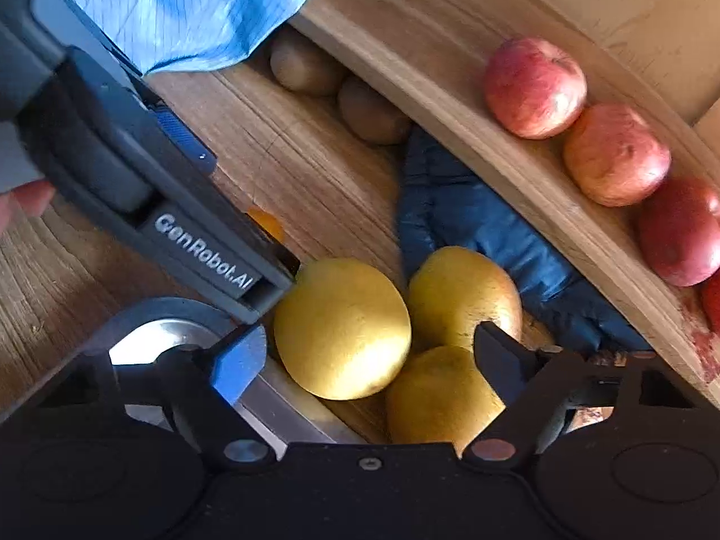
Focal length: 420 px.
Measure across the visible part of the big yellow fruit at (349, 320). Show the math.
Real size: about 5.5 cm
Endpoints: (305, 388), (381, 273)
Size in the image = sqrt((381 - 305)^2 + (388 - 273)^2) = 138 px
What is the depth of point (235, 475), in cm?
5.0
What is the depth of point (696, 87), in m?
0.216
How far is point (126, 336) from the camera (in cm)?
14.4
